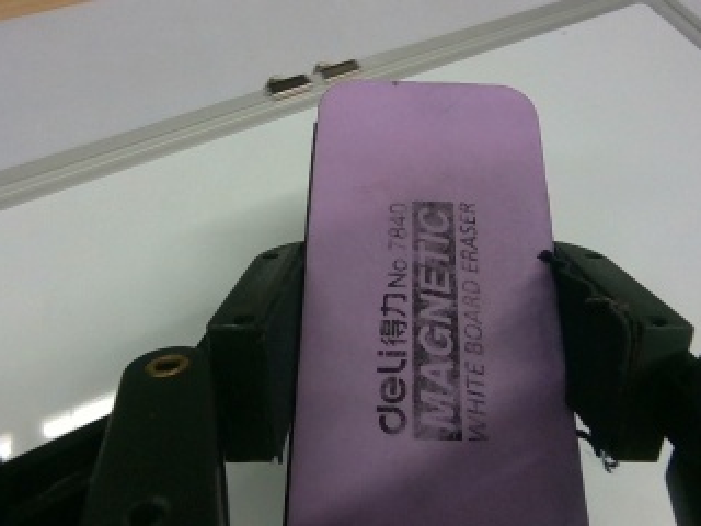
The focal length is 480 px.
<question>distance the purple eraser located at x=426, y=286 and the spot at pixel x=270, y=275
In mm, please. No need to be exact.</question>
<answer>Estimated: 26 mm.</answer>
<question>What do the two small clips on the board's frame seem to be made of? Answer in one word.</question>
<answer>Metal</answer>
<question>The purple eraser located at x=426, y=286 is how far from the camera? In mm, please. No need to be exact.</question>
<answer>Looks like 81 mm.</answer>
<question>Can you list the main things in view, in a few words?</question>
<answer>Eraser, whiteboard, two clips, black gripper</answer>
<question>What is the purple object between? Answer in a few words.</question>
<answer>Between the black gripper fingers</answer>
